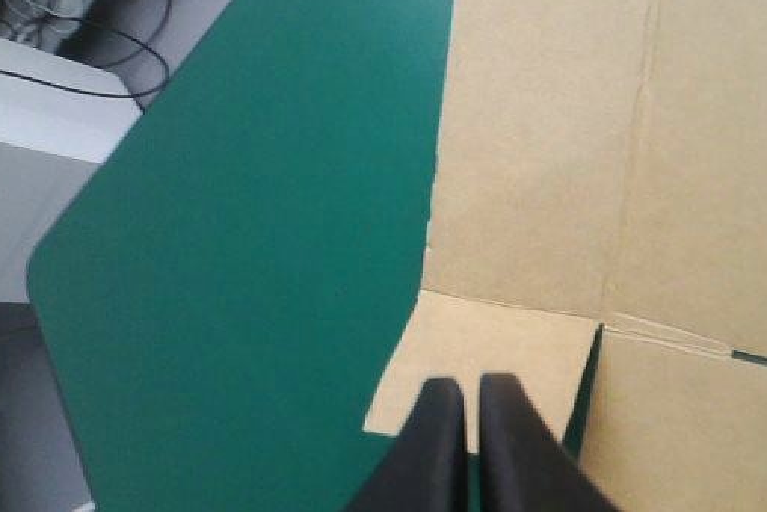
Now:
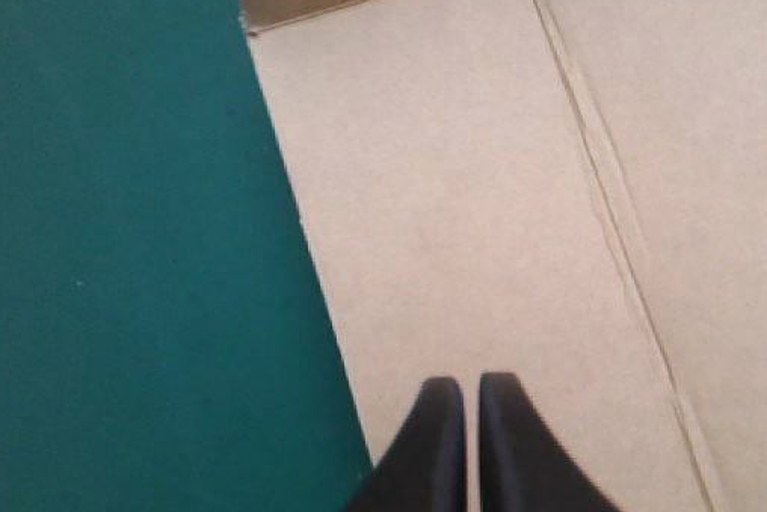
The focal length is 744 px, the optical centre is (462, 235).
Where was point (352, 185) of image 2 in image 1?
hidden
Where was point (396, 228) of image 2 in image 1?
hidden
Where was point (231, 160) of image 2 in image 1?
hidden
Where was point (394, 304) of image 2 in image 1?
out of view
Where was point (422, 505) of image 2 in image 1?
on the gripper
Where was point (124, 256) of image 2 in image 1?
out of view
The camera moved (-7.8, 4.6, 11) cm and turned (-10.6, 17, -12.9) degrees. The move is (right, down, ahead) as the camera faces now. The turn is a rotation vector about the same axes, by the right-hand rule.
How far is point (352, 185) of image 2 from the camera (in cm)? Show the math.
Same point in image 1: hidden, so can't triangulate
Estimated depth ≈ 28.2 cm
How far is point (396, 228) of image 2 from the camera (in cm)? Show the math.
Same point in image 1: hidden, so can't triangulate
Estimated depth ≈ 27.7 cm
